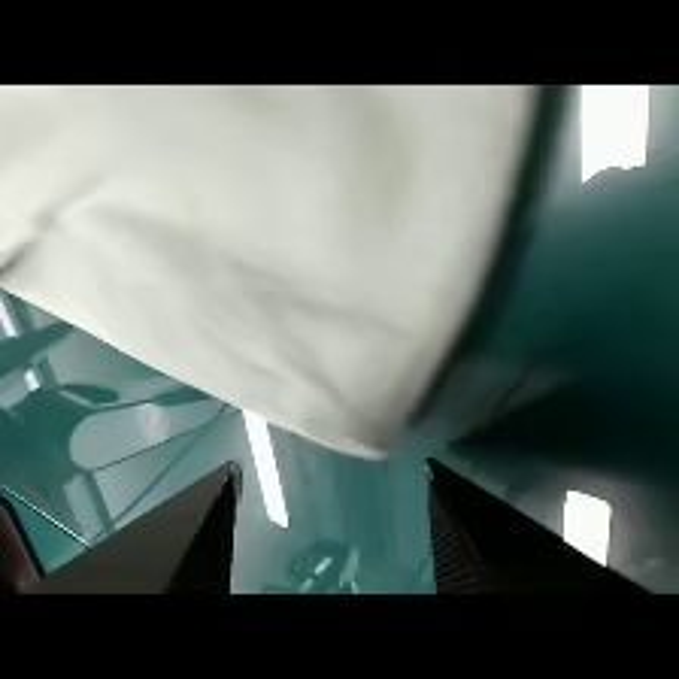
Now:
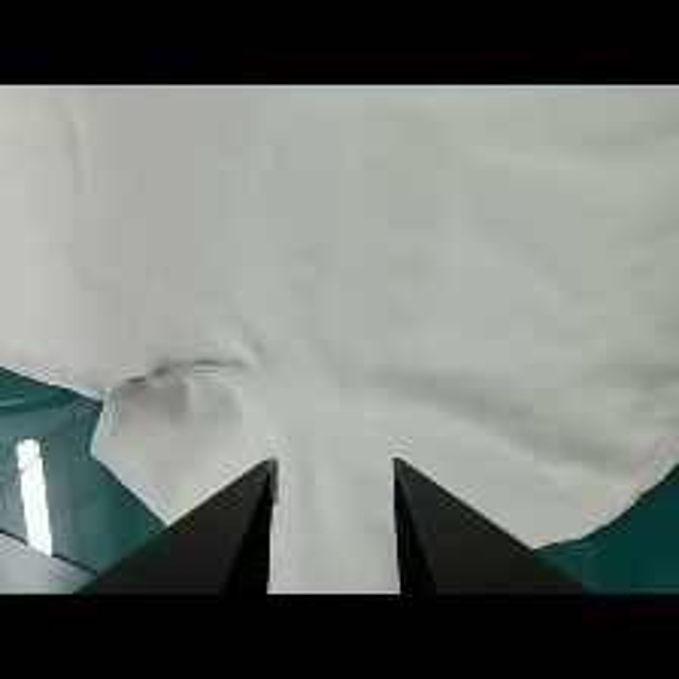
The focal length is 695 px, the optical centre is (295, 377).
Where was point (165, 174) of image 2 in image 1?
out of view
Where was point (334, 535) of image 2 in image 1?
out of view
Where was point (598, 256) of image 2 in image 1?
out of view
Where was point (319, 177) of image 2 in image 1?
out of view
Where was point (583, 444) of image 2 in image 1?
out of view
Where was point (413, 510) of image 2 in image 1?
on the gripper
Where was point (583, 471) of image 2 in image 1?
out of view
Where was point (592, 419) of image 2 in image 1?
out of view
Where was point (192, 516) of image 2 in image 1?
on the gripper
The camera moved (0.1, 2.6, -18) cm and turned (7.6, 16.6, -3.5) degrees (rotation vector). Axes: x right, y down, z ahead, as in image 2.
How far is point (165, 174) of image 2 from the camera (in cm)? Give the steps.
Match in image 1: out of view, so can't triangulate
Depth ≈ 32.7 cm
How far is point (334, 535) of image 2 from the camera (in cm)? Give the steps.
Match in image 1: out of view, so can't triangulate
Depth ≈ 33.3 cm
